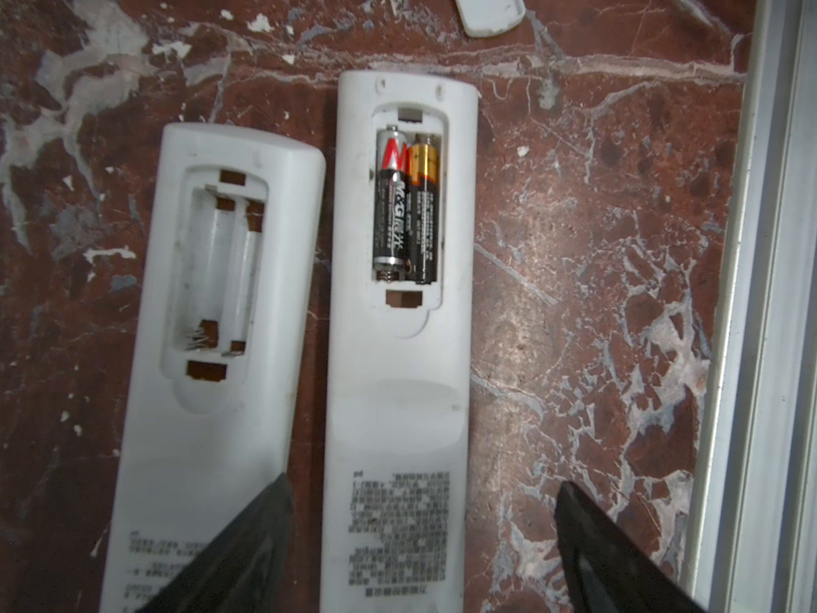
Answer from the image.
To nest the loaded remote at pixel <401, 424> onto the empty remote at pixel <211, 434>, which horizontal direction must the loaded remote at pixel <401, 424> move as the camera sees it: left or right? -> left
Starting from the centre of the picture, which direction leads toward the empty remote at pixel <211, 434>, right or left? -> left
